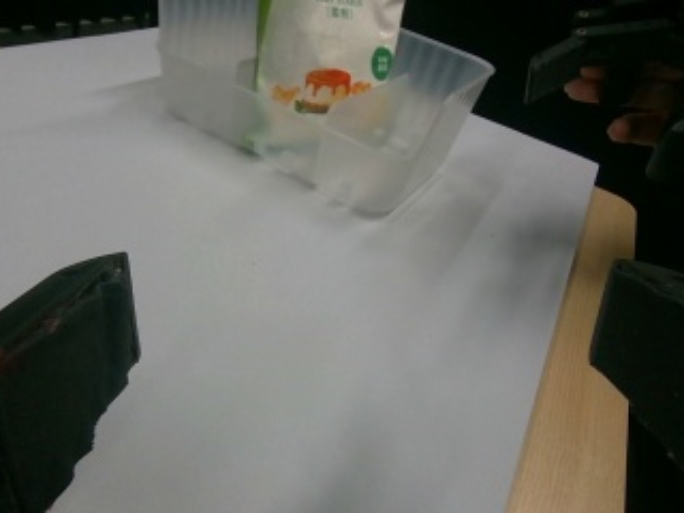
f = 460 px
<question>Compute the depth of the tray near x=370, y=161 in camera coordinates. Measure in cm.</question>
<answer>29</answer>
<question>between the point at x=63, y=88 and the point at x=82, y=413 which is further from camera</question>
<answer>point at x=63, y=88</answer>
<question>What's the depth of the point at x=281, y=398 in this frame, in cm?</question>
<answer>20</answer>
